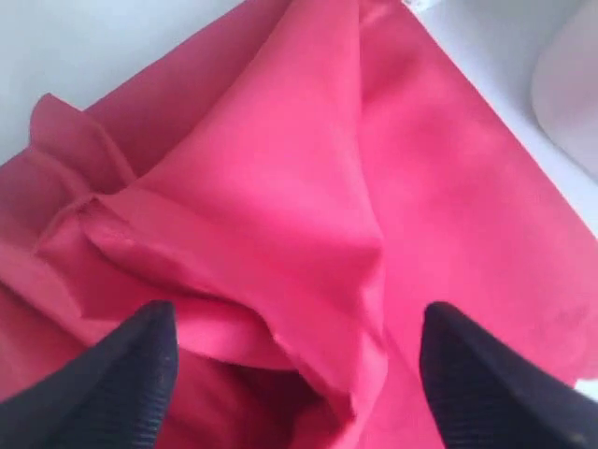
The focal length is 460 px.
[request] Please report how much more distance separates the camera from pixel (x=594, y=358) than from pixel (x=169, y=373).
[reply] Around 15.6cm deeper.
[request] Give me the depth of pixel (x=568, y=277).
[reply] Approximately 27.6cm.
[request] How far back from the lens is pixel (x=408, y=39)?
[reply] I'd estimate 30.0cm.
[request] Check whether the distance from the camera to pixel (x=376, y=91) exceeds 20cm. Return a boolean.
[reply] True
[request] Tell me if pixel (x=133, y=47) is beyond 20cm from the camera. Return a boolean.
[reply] True
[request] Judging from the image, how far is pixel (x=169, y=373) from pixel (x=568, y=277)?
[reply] approx 25.3cm
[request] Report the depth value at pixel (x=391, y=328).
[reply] It's 26.9cm away.
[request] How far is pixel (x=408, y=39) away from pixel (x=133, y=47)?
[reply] That's roughly 17.6cm.
